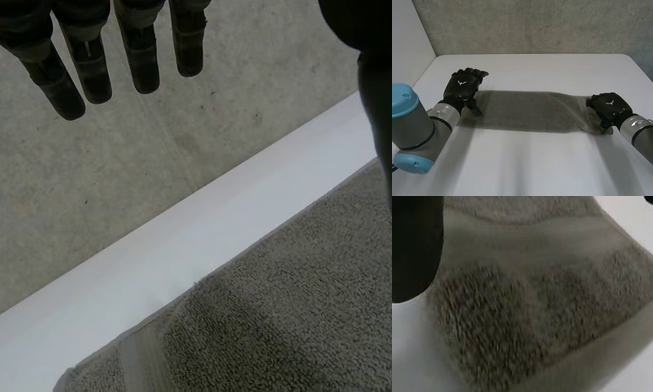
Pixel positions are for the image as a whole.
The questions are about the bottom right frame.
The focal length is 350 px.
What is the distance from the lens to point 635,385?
29.0 cm

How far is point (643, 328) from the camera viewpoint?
32.7 centimetres

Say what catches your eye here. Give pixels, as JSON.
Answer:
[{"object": "towel", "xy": [550, 304]}]

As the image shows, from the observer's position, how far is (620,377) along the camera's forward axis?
0.950 ft

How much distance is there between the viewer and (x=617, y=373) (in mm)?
290

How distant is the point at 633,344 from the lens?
313 mm

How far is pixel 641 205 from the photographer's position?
17.60 inches
